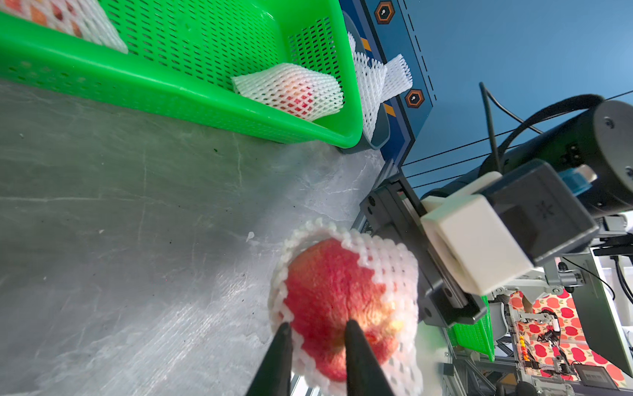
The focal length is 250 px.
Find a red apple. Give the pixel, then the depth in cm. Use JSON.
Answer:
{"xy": [331, 283], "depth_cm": 9.9}

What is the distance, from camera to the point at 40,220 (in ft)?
0.510

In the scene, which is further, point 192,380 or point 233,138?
point 233,138

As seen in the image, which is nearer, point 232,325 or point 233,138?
point 232,325

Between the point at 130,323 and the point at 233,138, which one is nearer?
the point at 130,323

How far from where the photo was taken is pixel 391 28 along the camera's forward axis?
1.875 ft

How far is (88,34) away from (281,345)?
0.183 meters

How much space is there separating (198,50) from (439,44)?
0.519m

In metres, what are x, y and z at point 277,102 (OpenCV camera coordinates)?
(-0.044, -0.101, 0.279)

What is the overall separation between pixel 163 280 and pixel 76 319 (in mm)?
51

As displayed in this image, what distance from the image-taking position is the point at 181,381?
7.80 inches

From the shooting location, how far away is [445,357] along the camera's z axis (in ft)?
2.359

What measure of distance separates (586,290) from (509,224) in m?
0.973

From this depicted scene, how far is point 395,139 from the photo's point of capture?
688 mm

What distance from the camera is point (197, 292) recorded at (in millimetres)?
221

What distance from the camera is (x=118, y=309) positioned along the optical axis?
0.177 metres

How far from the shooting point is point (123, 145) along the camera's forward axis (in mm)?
198

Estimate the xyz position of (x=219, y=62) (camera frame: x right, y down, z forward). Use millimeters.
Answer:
(-111, -145, 285)

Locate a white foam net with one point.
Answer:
(388,259)
